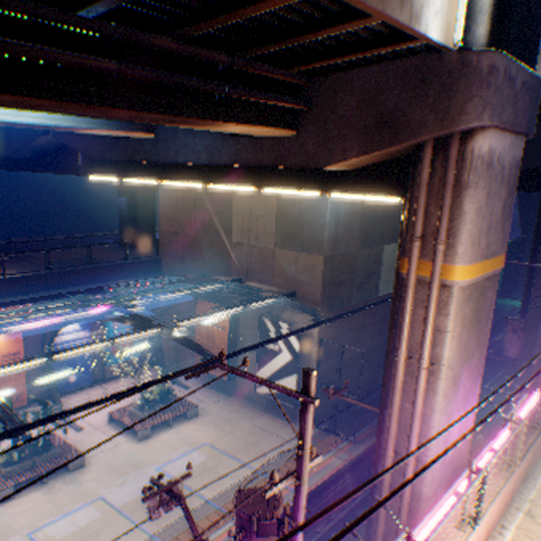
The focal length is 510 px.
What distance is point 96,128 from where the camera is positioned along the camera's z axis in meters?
14.3

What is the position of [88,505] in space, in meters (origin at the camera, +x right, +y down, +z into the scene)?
(-7.17, 9.23, 18.94)

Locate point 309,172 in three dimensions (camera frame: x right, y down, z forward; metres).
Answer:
(1.01, -2.63, 14.28)

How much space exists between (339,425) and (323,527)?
22.9 feet

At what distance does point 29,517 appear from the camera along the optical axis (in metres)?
18.0

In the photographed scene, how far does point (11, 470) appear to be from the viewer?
64.0 ft

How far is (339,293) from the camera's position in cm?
2660

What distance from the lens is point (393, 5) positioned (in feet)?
27.7

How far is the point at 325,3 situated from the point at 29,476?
19.7 metres

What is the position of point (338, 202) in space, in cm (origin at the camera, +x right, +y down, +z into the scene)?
(315, -316, 2502)

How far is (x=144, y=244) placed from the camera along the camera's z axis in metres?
42.2

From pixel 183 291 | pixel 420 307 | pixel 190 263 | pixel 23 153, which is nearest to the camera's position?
pixel 420 307

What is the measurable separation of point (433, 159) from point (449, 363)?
4542mm

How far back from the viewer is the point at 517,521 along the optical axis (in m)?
10.7

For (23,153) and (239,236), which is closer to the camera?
(23,153)

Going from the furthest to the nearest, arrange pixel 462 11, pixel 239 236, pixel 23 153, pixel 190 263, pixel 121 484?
pixel 190 263
pixel 239 236
pixel 23 153
pixel 121 484
pixel 462 11

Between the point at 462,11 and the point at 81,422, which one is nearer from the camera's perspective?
the point at 462,11

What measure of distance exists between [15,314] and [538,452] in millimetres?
19618

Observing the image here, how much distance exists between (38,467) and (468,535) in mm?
17849

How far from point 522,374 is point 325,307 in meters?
9.45

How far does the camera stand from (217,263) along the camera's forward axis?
29279mm

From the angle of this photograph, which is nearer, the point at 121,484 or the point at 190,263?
the point at 121,484

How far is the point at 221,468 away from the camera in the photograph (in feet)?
72.4
